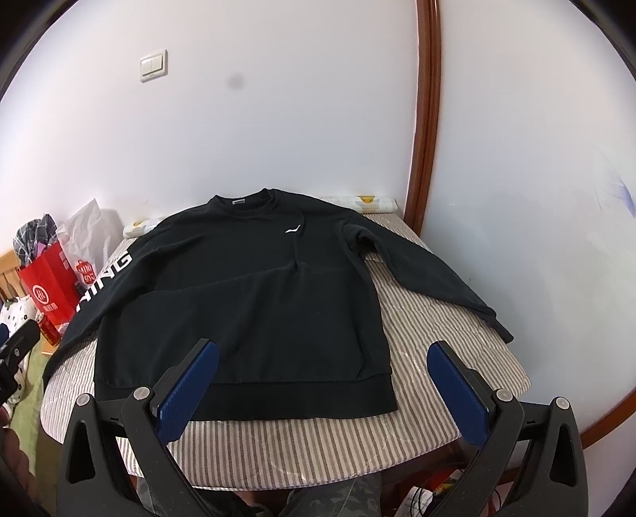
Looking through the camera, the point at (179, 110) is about 51.2cm away.
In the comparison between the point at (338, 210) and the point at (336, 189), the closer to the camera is the point at (338, 210).
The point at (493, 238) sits 49.1cm from the camera.
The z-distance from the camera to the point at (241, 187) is 72.8cm.
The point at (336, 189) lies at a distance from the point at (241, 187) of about 31.7cm.
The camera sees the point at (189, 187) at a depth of 68.1cm.
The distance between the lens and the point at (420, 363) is 32.4cm.
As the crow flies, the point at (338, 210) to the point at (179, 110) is 57.7cm.
